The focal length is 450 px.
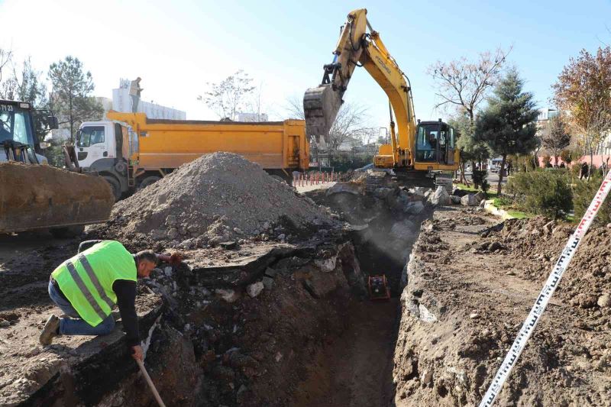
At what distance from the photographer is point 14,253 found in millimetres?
7195

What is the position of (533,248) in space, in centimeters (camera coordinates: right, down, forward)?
(302, 60, 595)

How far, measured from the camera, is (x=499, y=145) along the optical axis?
17.6 metres

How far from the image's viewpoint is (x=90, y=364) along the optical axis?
345 centimetres

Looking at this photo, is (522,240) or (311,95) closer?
(522,240)

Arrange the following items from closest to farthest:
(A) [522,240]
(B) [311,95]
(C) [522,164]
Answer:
1. (A) [522,240]
2. (B) [311,95]
3. (C) [522,164]

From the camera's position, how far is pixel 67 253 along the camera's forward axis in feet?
23.2

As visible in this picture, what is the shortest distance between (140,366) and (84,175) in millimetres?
5040

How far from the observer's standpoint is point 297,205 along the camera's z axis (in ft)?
31.1

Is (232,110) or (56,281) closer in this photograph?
(56,281)

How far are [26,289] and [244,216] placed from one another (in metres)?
3.81

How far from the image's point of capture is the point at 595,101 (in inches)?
517

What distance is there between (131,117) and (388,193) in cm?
887

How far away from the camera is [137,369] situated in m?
3.86

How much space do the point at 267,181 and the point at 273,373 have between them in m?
5.32

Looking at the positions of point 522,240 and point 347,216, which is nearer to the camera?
point 522,240

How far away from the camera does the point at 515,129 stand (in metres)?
17.5

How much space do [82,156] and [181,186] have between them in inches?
293

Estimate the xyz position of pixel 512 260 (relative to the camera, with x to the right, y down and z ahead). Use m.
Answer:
(2.77, 0.76, 6.00)

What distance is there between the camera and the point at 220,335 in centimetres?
513

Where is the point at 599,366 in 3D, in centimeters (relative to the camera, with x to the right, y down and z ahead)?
(199, 111, 304)

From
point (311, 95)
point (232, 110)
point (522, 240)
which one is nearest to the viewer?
point (522, 240)

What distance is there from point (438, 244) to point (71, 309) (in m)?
5.54
